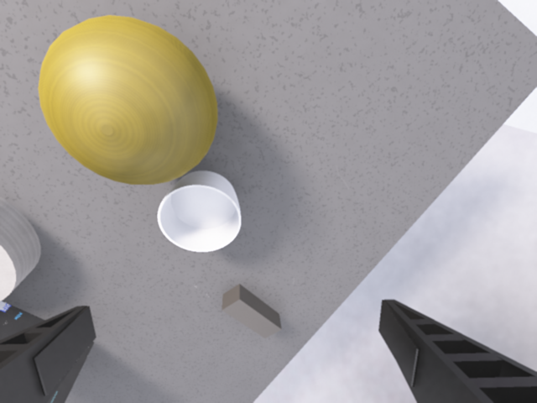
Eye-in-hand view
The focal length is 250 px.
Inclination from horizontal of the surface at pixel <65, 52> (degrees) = 49
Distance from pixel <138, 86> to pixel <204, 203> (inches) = 3.8
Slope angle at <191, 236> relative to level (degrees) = 84
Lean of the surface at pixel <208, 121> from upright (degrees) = 22
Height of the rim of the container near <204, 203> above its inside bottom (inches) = 0.8
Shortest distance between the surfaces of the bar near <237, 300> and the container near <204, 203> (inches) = 2.6
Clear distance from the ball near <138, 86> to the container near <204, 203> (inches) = 0.4
